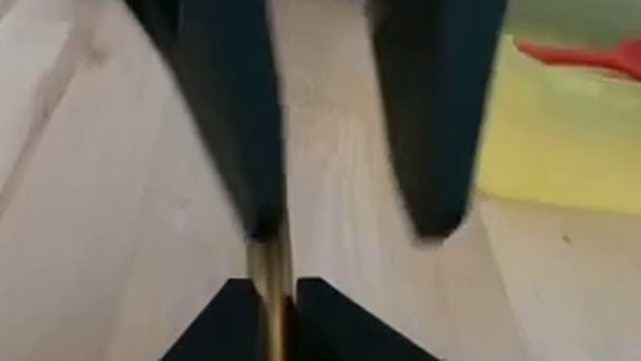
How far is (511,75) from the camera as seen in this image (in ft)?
1.015

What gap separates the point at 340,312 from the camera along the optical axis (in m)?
0.092

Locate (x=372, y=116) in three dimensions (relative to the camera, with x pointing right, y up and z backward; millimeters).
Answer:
(24, 32, -362)

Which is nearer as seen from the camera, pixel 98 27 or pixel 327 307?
pixel 327 307

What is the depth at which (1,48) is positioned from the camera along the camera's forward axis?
0.320 m

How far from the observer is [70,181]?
259 mm

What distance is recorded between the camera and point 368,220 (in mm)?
292

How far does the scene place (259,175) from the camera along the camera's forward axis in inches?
3.97

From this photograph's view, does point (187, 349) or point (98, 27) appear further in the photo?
point (98, 27)

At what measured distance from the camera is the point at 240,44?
4.08 inches

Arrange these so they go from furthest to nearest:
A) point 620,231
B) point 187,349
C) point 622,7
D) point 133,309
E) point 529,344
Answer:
point 622,7 > point 620,231 > point 529,344 > point 133,309 > point 187,349

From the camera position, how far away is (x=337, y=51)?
413 mm

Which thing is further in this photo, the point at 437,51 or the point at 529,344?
the point at 529,344

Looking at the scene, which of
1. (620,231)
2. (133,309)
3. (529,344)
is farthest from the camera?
(620,231)

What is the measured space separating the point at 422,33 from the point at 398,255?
17.5 cm

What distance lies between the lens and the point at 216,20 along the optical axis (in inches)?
4.06

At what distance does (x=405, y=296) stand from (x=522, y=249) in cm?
6.9

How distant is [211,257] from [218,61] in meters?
0.155

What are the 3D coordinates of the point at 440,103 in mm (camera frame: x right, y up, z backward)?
(17, 11, -108)

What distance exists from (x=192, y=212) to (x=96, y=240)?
0.040 m

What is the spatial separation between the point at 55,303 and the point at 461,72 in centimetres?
15.6

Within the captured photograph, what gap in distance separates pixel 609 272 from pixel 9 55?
0.282m

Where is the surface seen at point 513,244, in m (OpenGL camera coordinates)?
(0.078, -0.027, -0.306)
